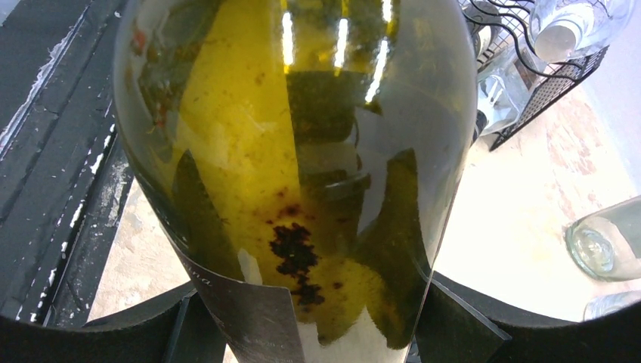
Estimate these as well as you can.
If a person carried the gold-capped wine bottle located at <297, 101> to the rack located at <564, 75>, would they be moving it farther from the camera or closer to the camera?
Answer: Farther.
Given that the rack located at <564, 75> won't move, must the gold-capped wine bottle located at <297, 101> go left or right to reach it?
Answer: Right.
